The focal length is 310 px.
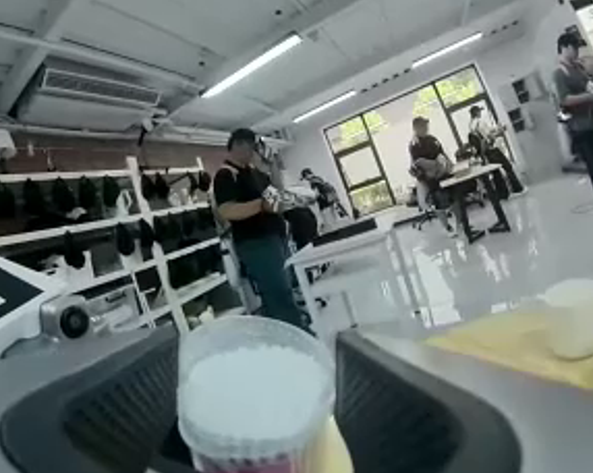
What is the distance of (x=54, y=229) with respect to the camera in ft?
5.987

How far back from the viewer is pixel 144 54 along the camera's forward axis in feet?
7.870

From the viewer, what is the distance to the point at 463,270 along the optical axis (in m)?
2.819

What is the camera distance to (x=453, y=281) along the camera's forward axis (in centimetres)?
271.4

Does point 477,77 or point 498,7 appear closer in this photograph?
point 498,7

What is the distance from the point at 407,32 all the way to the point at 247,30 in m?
2.453

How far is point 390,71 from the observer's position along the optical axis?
444.7 centimetres

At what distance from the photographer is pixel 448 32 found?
362.2 centimetres

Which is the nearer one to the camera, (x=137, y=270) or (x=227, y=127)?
(x=137, y=270)

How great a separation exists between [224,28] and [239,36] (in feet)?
0.789

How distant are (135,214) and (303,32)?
2.376 m

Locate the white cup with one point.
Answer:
(577, 320)

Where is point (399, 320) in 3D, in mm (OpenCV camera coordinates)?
(773, 641, 2360)

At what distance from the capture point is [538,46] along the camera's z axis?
4.089 m

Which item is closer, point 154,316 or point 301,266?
point 301,266

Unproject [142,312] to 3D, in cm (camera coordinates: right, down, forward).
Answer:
(-122.9, 64.8, 236.8)

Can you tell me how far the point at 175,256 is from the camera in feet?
9.310

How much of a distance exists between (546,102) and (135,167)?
6.190 metres
